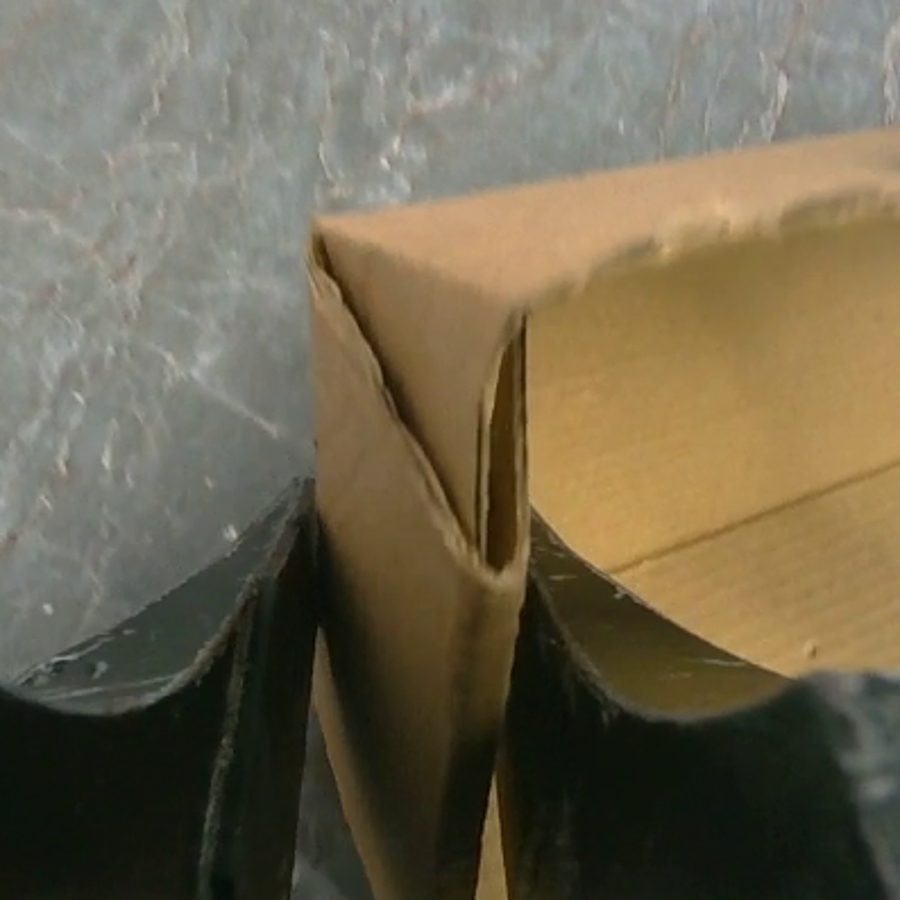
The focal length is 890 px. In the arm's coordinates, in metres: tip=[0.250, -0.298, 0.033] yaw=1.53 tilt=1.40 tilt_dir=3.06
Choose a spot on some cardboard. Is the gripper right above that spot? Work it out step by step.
Cardboard: at (790, 409)
Spot straight below the gripper: (372, 555)
Offset right in the image ≈ 0.086 m
Offset up in the image ≈ 0.033 m
Image right, in the arm's axes = (cos(yaw), sin(yaw)) = (cos(1.53), sin(1.53)) = (0.041, 0.999)
Image up, in the arm's axes = (-sin(yaw), cos(yaw)) = (-0.999, 0.041)
Move = offset right × image right + offset up × image up = 0.086 × (0.041, 0.999) + 0.033 × (-0.999, 0.041) = (-0.029, 0.087) m
Goal = tip + move = (0.250, -0.298) + (-0.029, 0.087) = (0.221, -0.211) m
Length of the move = √((-0.029)² + 0.087²) = 0.092 m
Lined up (within 0.02 m)? 0.092 ≥ 0.02, so no
